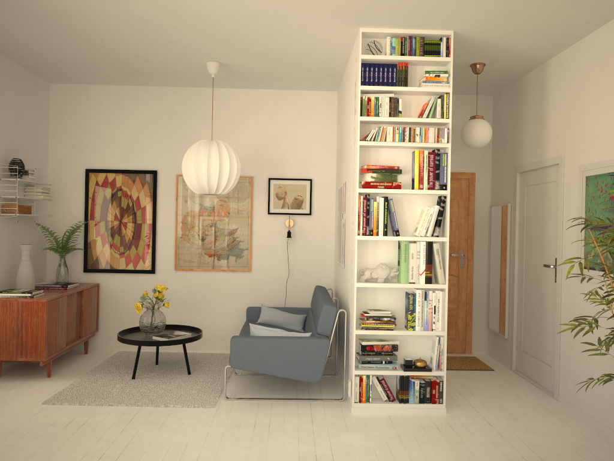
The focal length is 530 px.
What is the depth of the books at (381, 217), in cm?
411.7
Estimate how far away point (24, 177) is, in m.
5.088
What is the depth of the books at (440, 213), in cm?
413.7
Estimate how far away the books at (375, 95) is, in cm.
412.5
